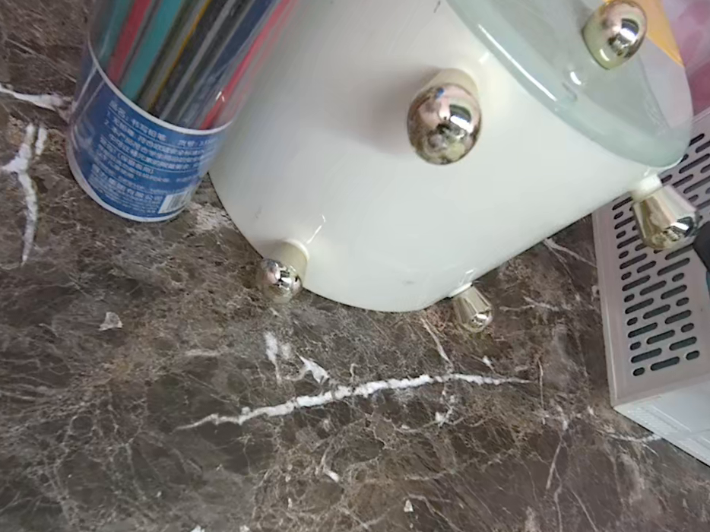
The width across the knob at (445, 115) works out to 2 cm.
